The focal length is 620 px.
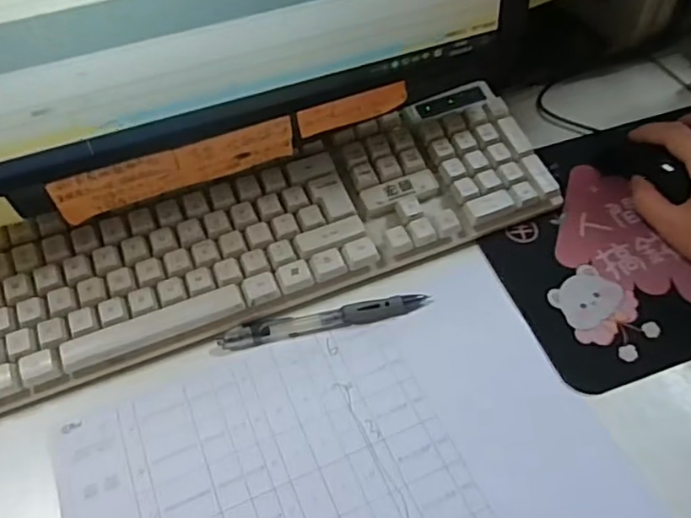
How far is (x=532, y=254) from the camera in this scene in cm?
44.4

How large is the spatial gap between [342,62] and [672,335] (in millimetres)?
274

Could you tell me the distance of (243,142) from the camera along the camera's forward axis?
0.403m

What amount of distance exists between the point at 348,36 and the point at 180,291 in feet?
0.640

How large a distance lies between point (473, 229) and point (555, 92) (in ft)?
0.757

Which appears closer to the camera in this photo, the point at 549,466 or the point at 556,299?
the point at 549,466

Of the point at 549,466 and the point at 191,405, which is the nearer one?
the point at 549,466

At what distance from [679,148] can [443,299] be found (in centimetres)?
19.1

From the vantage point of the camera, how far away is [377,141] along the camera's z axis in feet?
1.519

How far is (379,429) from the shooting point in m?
0.367

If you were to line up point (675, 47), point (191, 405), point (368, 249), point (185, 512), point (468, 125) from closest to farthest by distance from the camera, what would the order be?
point (185, 512), point (191, 405), point (368, 249), point (468, 125), point (675, 47)

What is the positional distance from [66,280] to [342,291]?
18.1 cm

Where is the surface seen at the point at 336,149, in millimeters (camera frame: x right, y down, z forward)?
(-7, -80, 458)

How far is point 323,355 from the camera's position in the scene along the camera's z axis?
1.316ft

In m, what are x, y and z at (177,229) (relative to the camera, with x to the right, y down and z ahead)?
(-0.114, -0.020, 0.426)

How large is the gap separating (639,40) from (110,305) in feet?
1.673

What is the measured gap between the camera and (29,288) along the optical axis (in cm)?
40.1

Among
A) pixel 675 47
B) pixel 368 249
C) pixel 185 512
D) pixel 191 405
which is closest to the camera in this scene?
pixel 185 512

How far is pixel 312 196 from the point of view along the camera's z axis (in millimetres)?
441

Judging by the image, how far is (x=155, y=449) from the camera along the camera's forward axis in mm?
365

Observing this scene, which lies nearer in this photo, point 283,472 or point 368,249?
point 283,472

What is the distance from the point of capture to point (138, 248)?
417 millimetres

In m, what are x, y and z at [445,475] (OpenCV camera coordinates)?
(0.056, 0.121, 0.348)
